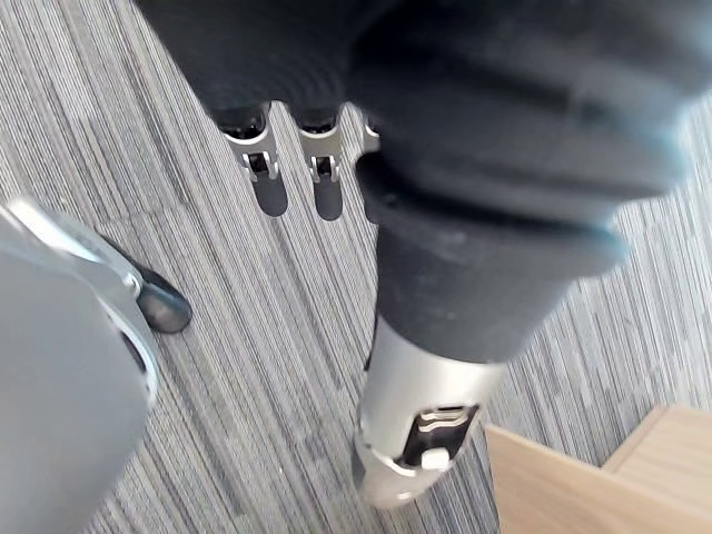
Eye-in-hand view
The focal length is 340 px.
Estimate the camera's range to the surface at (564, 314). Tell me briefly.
98.1 centimeters.

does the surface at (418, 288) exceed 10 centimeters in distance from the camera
no

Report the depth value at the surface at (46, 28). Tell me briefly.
Somewhere near 47.3 centimeters.

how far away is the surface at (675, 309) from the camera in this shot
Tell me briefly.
About 128.2 centimeters from the camera.

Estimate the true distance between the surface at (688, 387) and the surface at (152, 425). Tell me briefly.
174.8 centimeters or so.

